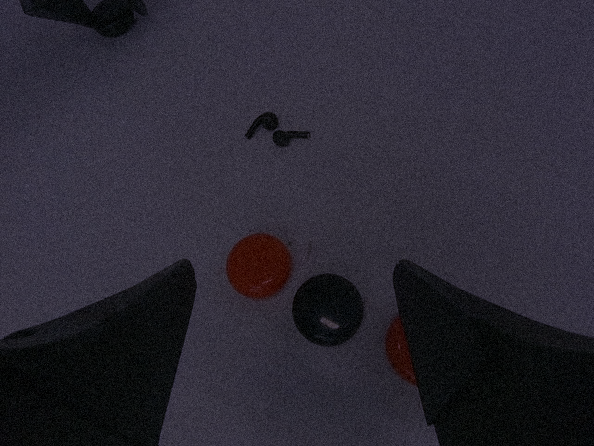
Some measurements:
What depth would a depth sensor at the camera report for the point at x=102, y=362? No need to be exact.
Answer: Close to 79 millimetres.
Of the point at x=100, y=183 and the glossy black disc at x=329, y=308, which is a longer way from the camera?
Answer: the point at x=100, y=183
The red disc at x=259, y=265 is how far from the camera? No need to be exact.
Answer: The depth is 261 millimetres.
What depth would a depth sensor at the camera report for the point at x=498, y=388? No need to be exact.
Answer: I'd say 73 millimetres.
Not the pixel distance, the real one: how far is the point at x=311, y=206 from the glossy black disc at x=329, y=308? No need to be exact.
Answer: Roughly 88 millimetres in a straight line.
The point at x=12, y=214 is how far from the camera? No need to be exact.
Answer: About 344 millimetres.
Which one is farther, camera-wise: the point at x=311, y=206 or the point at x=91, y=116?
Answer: I'd go with the point at x=91, y=116.
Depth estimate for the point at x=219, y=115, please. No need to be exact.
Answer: It's 345 millimetres away.
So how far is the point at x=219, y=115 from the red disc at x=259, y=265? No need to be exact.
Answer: About 165 millimetres apart.
